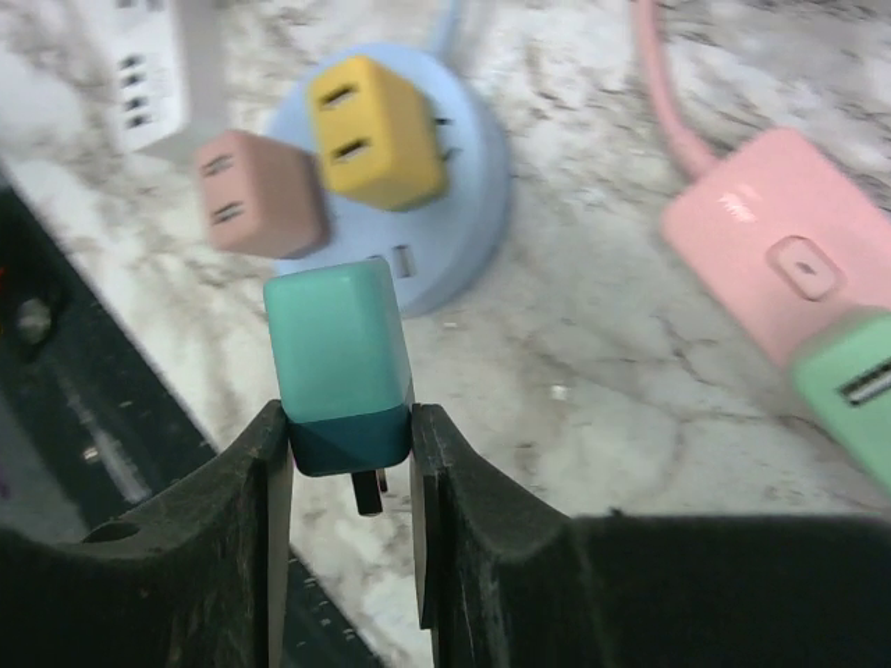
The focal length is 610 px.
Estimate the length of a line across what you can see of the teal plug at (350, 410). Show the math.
True size ≈ 5.8 cm
Opposite edges: (324, 267), (369, 512)
Apparent size = √((369 - 324)² + (512 - 267)²) = 249 px
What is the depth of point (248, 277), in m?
0.310
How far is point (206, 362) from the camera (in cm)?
32.9
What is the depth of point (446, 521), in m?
0.096
